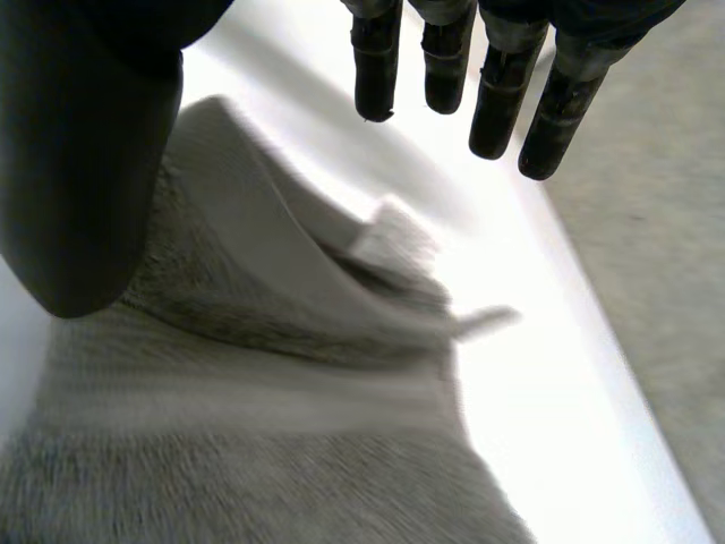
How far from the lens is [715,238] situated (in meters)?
0.582

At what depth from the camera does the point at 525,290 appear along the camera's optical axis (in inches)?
19.41

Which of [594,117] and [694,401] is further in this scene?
[594,117]

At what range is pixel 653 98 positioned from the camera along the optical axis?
67.5cm

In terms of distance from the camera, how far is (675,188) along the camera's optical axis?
2.061 feet

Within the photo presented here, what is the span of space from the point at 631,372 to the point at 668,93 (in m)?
0.417

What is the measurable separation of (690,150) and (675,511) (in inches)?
18.60

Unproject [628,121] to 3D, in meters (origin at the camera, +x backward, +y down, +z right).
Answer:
(-0.693, -0.230, 0.423)

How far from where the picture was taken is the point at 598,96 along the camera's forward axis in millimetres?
736

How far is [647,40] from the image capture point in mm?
698

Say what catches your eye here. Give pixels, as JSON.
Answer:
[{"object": "towel", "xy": [228, 455]}]

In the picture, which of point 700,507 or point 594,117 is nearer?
point 700,507

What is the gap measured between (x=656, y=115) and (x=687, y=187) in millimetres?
129

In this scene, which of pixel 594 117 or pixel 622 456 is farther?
pixel 594 117

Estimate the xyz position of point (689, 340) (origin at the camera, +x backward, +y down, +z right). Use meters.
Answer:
(-0.579, 0.095, 0.434)

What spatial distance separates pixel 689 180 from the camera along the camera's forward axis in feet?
2.026

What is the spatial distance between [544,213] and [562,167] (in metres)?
0.117

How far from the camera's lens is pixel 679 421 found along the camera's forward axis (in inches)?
22.41
